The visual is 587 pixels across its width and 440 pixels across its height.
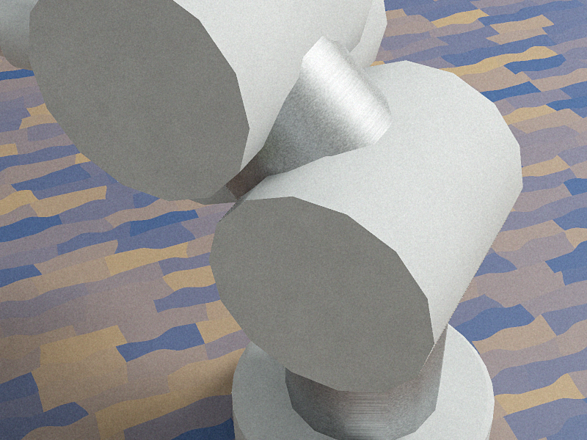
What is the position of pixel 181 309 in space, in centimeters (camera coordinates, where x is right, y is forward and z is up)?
(-7.1, 65.4, -5.7)

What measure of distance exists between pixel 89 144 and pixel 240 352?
0.211m

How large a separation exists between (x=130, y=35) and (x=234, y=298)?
13.4cm

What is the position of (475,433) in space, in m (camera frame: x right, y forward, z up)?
(0.095, 0.534, -0.111)

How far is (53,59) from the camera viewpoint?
1.429 ft

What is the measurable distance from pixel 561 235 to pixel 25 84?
45.3cm

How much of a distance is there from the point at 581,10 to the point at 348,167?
0.599 metres

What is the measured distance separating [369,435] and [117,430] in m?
0.149

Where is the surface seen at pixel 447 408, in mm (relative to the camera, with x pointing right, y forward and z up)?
(83, 547, -101)

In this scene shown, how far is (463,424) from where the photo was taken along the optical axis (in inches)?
21.21

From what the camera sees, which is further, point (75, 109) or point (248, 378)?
point (248, 378)

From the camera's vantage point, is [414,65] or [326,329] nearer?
[326,329]

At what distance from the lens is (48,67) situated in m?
0.440

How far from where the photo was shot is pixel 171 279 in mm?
675

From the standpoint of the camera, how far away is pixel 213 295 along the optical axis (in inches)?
26.10

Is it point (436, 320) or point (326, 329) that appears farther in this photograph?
point (326, 329)

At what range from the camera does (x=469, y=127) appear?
0.469 meters

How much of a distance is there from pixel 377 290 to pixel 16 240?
0.360 metres

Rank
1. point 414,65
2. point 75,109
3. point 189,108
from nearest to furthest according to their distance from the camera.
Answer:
point 189,108 < point 75,109 < point 414,65

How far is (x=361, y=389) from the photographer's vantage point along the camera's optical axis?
46.8cm

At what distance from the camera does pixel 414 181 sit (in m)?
0.434

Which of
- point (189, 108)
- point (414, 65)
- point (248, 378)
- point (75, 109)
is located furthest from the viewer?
point (248, 378)

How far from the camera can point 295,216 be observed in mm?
422
